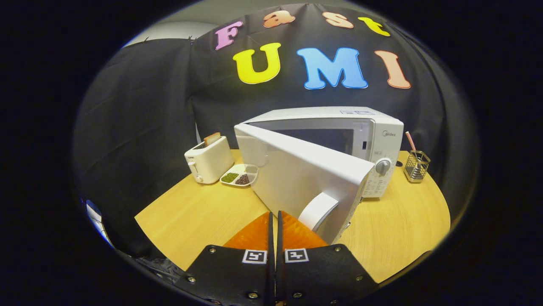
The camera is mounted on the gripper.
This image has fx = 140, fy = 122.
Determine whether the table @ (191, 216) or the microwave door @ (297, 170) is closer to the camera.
The microwave door
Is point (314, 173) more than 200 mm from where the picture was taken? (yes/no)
No
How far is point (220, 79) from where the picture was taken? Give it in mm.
Approx. 704 mm
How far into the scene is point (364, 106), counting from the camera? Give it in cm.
Approx. 55.8 cm
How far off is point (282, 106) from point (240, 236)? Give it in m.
Approx. 0.737 m
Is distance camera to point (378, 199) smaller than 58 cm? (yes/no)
Yes
